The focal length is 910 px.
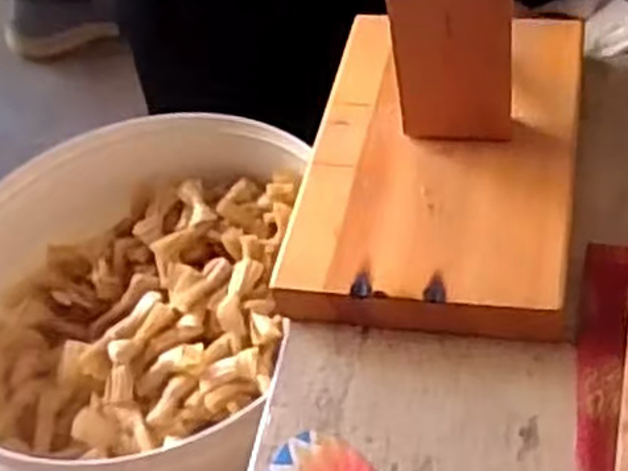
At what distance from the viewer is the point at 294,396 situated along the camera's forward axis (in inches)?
16.80

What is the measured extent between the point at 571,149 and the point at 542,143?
0.63 inches

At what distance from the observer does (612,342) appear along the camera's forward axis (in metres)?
0.405

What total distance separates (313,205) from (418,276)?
2.89 inches

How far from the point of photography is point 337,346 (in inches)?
17.42

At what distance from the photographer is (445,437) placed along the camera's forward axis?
0.404 meters

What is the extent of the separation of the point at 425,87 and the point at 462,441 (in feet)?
0.579

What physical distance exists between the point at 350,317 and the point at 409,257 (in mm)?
40

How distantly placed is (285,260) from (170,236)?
28.2cm

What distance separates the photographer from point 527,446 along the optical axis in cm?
39.2

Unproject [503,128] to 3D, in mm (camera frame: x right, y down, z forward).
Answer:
(103, -57, 473)

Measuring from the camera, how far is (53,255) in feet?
2.450

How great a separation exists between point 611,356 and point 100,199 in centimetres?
48.0

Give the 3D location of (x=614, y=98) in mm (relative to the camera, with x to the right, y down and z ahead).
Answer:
(178, -81, 510)

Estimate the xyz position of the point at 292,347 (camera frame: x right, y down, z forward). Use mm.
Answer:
(-7, 54, 445)

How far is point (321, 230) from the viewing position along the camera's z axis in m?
0.457

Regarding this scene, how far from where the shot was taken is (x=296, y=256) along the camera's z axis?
449 mm

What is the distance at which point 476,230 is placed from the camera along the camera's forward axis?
1.441ft
